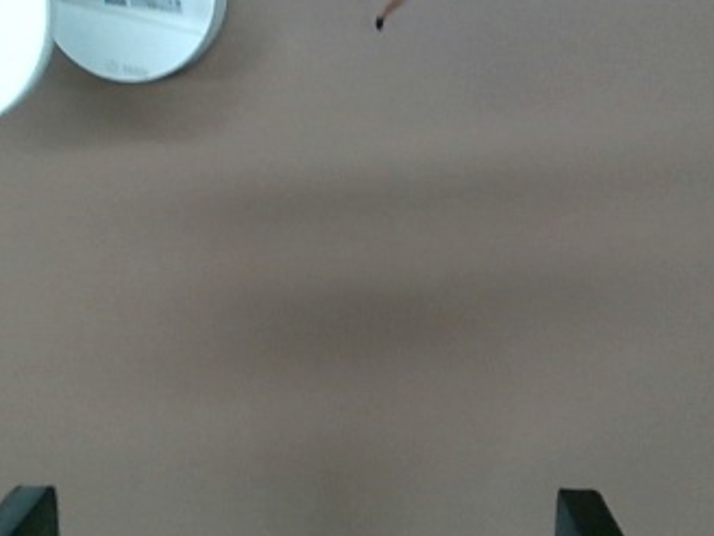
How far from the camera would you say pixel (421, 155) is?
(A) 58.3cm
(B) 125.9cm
(A) 58.3cm
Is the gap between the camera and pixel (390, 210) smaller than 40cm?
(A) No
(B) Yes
(A) No
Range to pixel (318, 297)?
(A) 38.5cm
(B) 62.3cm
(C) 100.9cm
(B) 62.3cm
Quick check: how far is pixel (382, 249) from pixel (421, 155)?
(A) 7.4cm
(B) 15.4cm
(A) 7.4cm
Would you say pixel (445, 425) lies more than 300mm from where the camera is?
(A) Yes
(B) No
(A) Yes
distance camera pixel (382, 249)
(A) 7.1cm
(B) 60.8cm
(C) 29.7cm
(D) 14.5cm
(B) 60.8cm
